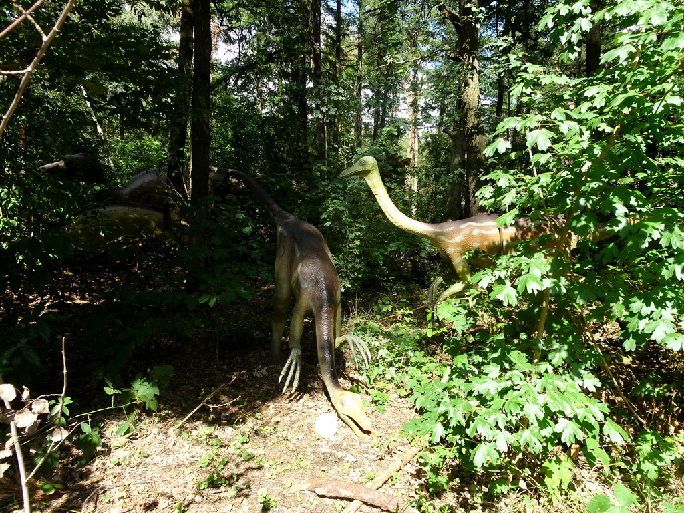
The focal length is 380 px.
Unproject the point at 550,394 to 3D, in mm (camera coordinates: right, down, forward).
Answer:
(1353, 894, 2434)

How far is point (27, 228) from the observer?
15.2 ft

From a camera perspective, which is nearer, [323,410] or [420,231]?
[323,410]

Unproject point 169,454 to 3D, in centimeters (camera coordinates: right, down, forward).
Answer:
(-144, 165, 314)

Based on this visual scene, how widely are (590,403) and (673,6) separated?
8.31 ft

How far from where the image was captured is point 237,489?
285 cm

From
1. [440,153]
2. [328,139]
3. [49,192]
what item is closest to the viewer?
[49,192]

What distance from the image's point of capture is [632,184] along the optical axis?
4090 millimetres

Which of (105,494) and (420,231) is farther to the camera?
(420,231)

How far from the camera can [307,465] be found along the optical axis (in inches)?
126

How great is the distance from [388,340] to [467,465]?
2.51 meters

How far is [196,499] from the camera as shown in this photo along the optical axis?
2.73m

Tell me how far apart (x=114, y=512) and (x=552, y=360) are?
10.7ft

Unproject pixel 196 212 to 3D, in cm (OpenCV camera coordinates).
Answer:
(-184, -56, 474)

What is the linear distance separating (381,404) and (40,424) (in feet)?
9.87

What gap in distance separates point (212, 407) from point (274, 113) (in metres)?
9.36

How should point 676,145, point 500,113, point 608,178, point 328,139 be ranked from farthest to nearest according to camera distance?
1. point 500,113
2. point 328,139
3. point 676,145
4. point 608,178

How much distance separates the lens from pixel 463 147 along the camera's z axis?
8.30 meters

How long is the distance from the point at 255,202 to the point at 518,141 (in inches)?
412

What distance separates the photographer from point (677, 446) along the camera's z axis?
11.5ft

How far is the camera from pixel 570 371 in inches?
120

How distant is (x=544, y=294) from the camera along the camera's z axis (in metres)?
3.07

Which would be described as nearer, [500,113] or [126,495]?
[126,495]
